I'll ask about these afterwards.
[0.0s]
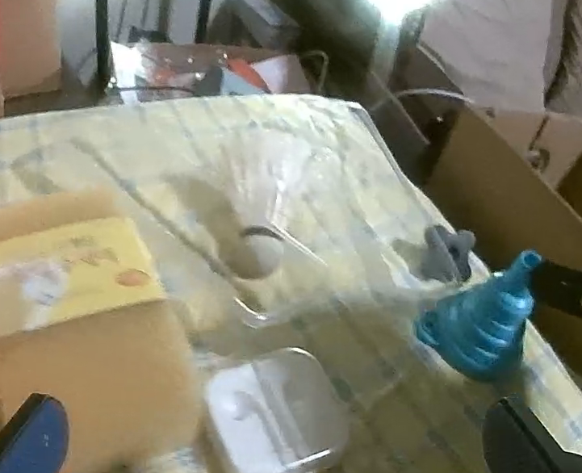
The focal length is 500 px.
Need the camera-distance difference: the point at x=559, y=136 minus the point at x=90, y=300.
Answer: The additional distance from the camera to the point at x=559, y=136, beyond the point at x=90, y=300, is 32.3 cm.
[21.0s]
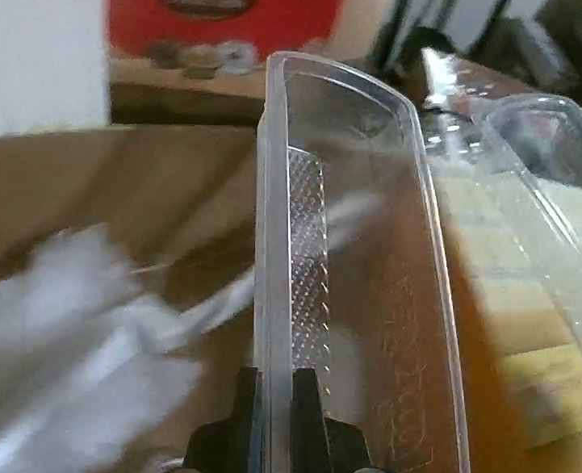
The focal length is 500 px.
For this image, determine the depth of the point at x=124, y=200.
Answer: The range from the camera to the point at x=124, y=200 is 24.6 cm.
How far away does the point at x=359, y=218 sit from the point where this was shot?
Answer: The estimated depth of the point at x=359, y=218 from the camera is 19.5 cm.
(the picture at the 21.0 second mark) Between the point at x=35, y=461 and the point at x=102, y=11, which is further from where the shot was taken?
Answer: For the point at x=102, y=11 versus the point at x=35, y=461, the deeper object is the point at x=102, y=11.
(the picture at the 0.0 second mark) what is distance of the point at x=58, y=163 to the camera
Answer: The picture puts the point at x=58, y=163 at a depth of 32.3 cm.
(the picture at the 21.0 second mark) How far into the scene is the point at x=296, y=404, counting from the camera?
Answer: The picture puts the point at x=296, y=404 at a depth of 10.4 cm.
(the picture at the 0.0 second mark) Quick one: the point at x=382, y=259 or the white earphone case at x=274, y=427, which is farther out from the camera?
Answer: Between the point at x=382, y=259 and the white earphone case at x=274, y=427, the one that lies farther from the camera is the point at x=382, y=259.
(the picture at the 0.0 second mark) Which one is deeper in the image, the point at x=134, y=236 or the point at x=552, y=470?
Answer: For the point at x=552, y=470 versus the point at x=134, y=236, the deeper object is the point at x=134, y=236.
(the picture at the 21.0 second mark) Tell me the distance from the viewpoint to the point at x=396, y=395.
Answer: The distance from the camera to the point at x=396, y=395 is 16.9 cm.
